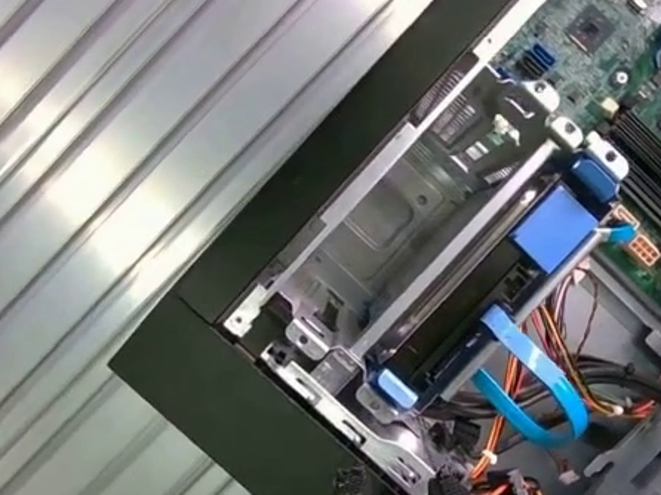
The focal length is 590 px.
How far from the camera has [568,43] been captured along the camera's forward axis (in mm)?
360

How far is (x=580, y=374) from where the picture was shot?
12.00 inches

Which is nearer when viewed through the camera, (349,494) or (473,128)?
(349,494)

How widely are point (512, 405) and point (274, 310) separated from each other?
0.426ft

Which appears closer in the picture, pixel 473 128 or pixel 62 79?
pixel 473 128

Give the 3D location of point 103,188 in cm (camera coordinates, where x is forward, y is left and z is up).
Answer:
(39.2, 14.9, 3.8)

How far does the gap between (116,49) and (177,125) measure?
0.062 metres

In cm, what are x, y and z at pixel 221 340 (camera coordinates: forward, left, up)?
(20.7, 3.8, -3.3)

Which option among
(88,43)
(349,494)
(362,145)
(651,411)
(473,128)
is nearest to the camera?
(349,494)

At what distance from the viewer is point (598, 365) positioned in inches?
12.80

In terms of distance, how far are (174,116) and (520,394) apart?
0.274m

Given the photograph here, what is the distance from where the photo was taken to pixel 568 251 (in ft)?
0.722

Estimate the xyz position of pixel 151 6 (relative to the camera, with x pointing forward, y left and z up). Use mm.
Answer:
(387, 114, 154)

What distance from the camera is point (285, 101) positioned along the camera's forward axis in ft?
1.262

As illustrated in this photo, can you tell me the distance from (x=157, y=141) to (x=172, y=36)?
68 mm

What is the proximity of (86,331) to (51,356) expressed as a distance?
0.099 ft

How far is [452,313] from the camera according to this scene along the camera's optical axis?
225 millimetres

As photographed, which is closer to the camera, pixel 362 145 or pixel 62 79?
pixel 362 145

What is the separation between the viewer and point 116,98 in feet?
1.278

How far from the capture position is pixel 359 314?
0.368 meters

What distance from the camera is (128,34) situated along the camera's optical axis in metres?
0.388

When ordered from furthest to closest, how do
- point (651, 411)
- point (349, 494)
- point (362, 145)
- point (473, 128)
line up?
point (651, 411), point (473, 128), point (362, 145), point (349, 494)

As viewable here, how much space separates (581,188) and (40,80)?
34.1cm
